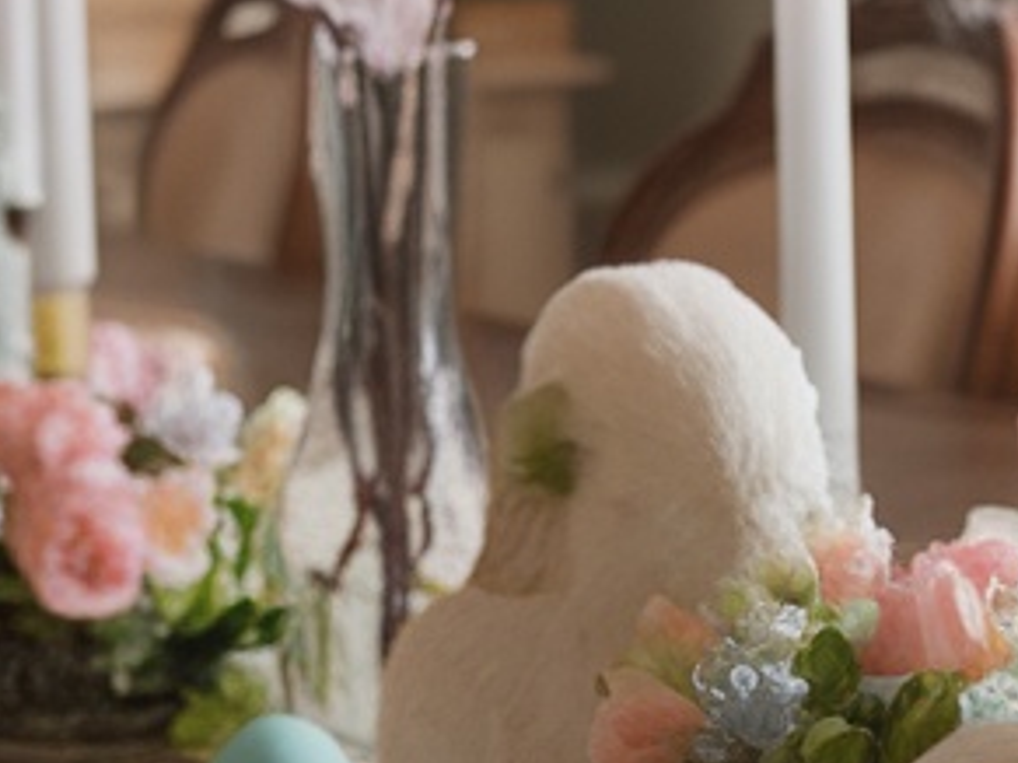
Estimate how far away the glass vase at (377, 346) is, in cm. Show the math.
Opposite edges: (414, 66), (368, 749)
True size ≈ 20.0 cm
Size in the image = √((414 − 368)² + (749 − 66)²) = 685 px
Focal length ≈ 3890 px
Distance = focal length × true size ÷ size in the image = 3890 × 20.0 ÷ 685 = 113.6 cm
